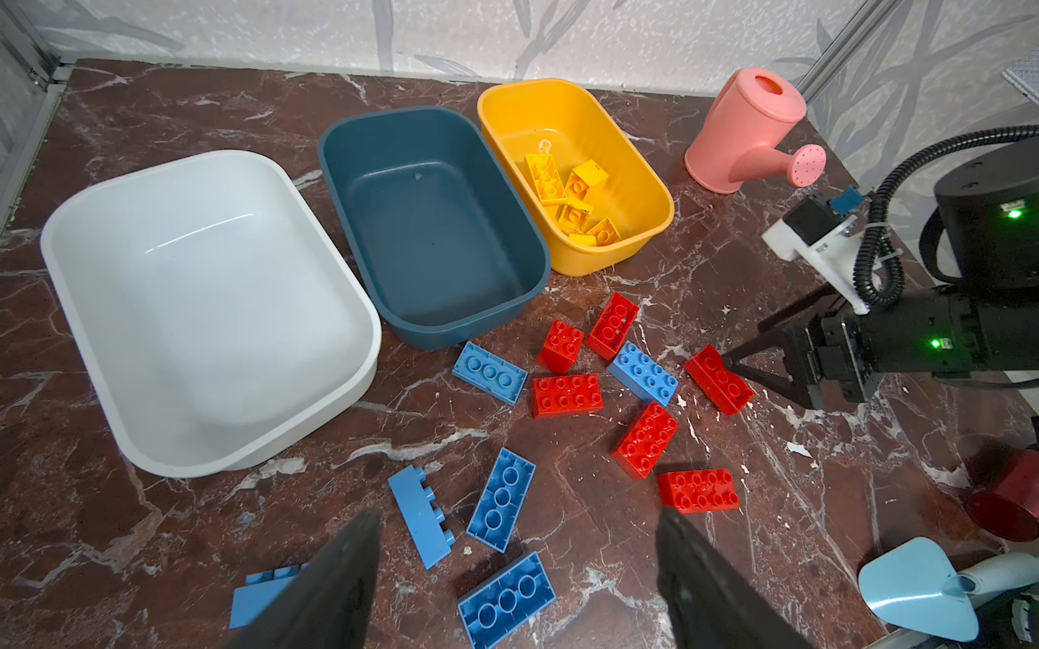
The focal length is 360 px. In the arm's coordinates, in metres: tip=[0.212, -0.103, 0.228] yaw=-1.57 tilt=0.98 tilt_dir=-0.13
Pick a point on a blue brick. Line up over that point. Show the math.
Blue brick: at (492, 523)
Where the gripper would land: (458, 537)
Error right in the image ≈ 0.025 m
Error up in the image ≈ 0.009 m
Image right, in the arm's axes = (cos(yaw), sin(yaw)) = (cos(-1.57), sin(-1.57)) = (0.001, -1.000)
Image up, in the arm's axes = (-sin(yaw), cos(yaw)) = (1.000, 0.001)
Move = error right × image right + error up × image up = 0.025 × (0.001, -1.000) + 0.009 × (1.000, 0.001) = (0.009, -0.025) m
New position = tip + move = (0.212, -0.103) + (0.009, -0.025) = (0.221, -0.128) m
Length of the move = √(0.009² + (-0.025)²) = 0.027 m
Lined up to begin with (within 0.02 m)? 0.027 ≥ 0.02, so no
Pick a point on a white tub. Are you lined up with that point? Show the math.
White tub: at (218, 307)
Where the gripper would land: (458, 537)
Error right in the image ≈ -0.222 m
Error up in the image ≈ 0.168 m
Image right, in the arm's axes = (cos(yaw), sin(yaw)) = (cos(-1.57), sin(-1.57)) = (0.001, -1.000)
Image up, in the arm's axes = (-sin(yaw), cos(yaw)) = (1.000, 0.001)
Move = error right × image right + error up × image up = -0.222 × (0.001, -1.000) + 0.168 × (1.000, 0.001) = (0.168, 0.222) m
New position = tip + move = (0.212, -0.103) + (0.168, 0.222) = (0.380, 0.119) m
Length of the move = √(0.168² + 0.222²) = 0.278 m
Lined up (within 0.02 m)? 0.278 ≥ 0.02, so no
